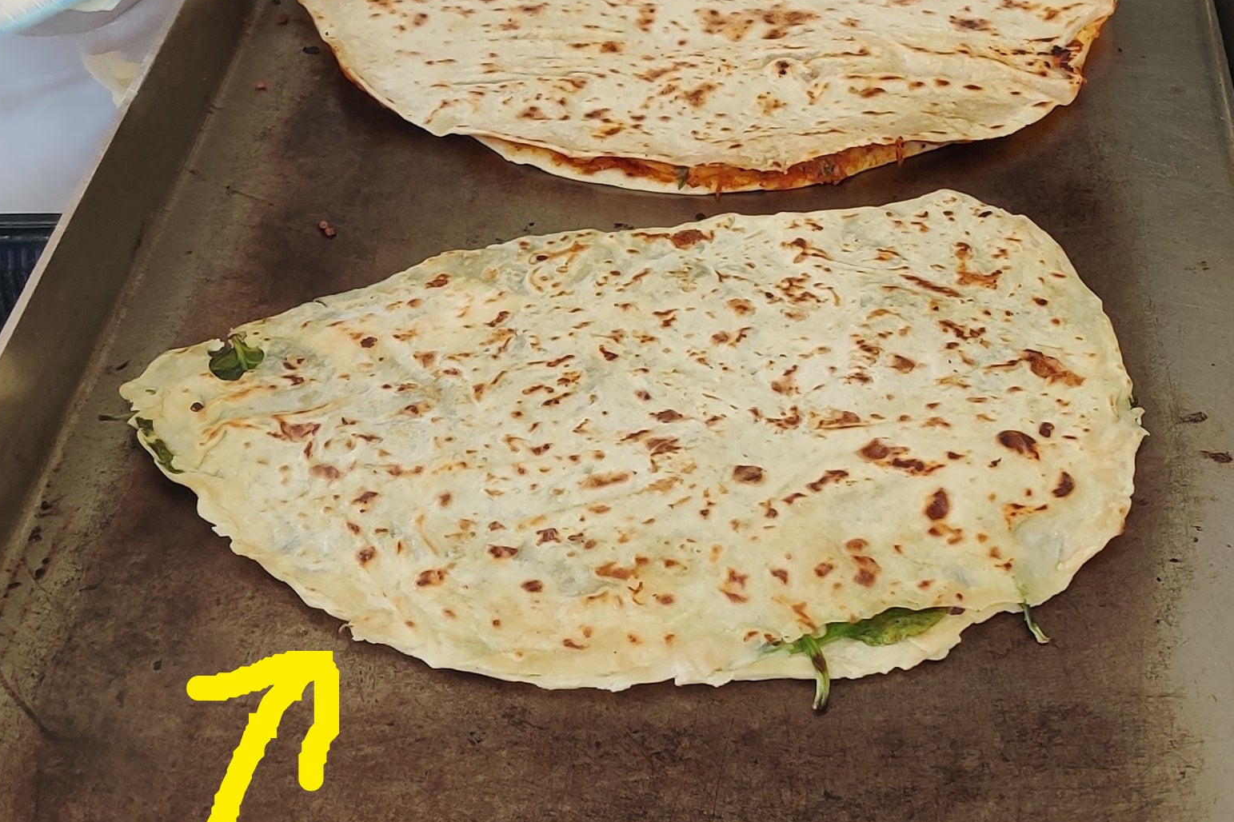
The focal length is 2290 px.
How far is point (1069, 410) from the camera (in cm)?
86.7
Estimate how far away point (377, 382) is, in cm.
88.1
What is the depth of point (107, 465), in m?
0.85
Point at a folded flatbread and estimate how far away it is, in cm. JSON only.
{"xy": [672, 440], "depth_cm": 85.8}
